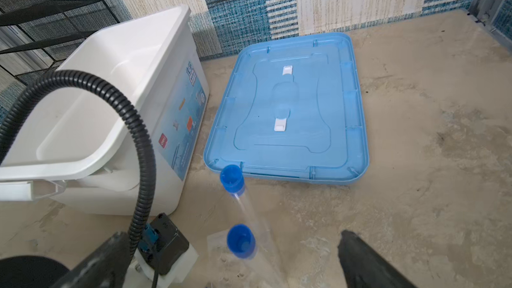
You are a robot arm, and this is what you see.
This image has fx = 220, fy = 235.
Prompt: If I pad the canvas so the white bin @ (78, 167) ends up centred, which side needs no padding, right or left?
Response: right

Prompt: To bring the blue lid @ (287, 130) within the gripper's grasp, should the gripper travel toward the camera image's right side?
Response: yes

